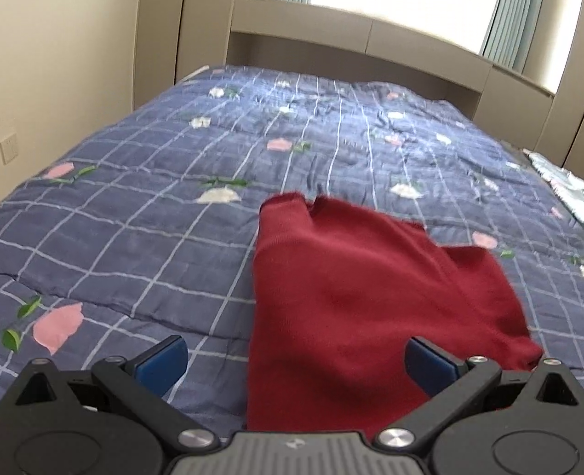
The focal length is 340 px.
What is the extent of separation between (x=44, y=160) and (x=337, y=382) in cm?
143.6

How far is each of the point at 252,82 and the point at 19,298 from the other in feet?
2.930

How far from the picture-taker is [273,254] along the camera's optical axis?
0.820 ft

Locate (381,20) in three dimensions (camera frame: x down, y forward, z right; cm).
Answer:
(-106.6, 138.7, 42.9)

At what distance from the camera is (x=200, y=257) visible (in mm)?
306

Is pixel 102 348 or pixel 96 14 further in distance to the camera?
pixel 96 14

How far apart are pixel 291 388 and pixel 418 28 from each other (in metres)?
2.216

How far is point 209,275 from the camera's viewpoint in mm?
289

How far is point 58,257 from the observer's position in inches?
10.49

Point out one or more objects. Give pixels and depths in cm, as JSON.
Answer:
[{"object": "blue checked quilt", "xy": [146, 232], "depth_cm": 32.0}]

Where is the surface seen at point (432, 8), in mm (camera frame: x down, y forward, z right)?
(-1430, 1639, 856)

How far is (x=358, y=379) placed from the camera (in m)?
0.183

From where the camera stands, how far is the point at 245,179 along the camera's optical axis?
439 millimetres

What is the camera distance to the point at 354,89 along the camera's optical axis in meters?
1.125

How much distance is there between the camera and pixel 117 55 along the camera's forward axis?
54.58 inches

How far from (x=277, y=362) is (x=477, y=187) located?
0.547 meters

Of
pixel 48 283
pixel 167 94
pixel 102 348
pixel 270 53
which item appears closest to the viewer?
pixel 102 348

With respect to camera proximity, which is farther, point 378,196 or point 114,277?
point 378,196
